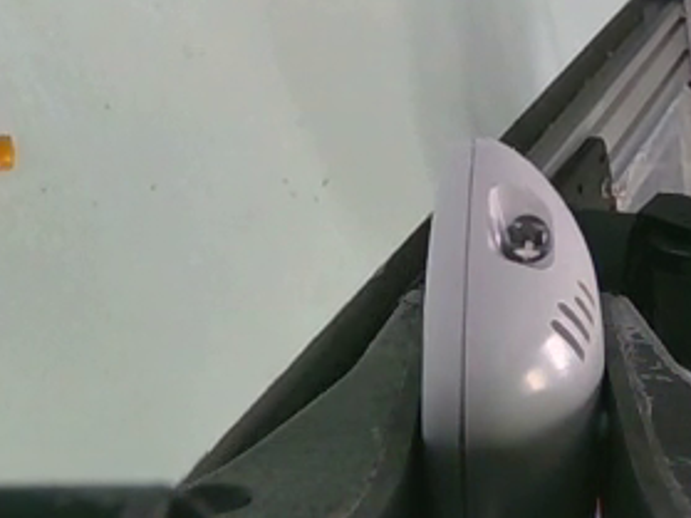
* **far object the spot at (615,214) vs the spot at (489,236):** The spot at (615,214)
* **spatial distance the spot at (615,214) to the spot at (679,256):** 71 millimeters
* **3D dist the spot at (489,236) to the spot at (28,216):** 238 millimeters
